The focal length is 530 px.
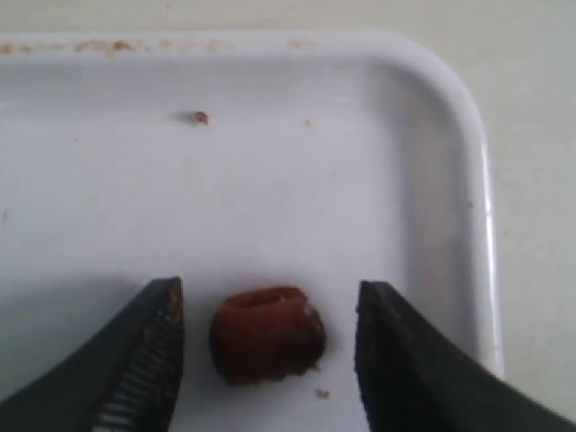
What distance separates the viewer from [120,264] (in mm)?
128

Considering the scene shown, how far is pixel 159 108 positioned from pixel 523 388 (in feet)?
0.39

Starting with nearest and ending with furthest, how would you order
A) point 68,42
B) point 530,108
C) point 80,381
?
point 80,381, point 68,42, point 530,108

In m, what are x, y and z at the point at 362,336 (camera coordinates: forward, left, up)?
(0.116, -0.016, -0.026)

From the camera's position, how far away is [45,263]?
0.13 metres

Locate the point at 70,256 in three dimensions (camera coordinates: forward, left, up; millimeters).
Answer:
(127, 52, -10)

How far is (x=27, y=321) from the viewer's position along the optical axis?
0.13 metres

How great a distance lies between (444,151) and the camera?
13.4 centimetres

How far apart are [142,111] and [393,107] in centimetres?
6.3

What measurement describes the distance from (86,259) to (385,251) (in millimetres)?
74

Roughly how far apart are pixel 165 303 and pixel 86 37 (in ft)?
0.21

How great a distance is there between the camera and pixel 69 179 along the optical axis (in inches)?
4.98

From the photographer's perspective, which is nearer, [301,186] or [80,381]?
[80,381]

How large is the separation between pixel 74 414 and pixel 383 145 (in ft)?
0.31

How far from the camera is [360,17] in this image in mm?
137

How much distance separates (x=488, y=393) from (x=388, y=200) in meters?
0.07

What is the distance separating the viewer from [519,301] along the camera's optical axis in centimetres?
14.4

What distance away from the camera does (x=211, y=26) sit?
13.2 cm

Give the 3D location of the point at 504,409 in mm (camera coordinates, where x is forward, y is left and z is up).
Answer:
(73, -28, -25)

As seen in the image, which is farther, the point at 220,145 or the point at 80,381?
the point at 220,145

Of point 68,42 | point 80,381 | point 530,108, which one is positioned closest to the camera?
point 80,381

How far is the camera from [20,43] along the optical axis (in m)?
0.12

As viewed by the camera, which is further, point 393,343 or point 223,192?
point 223,192
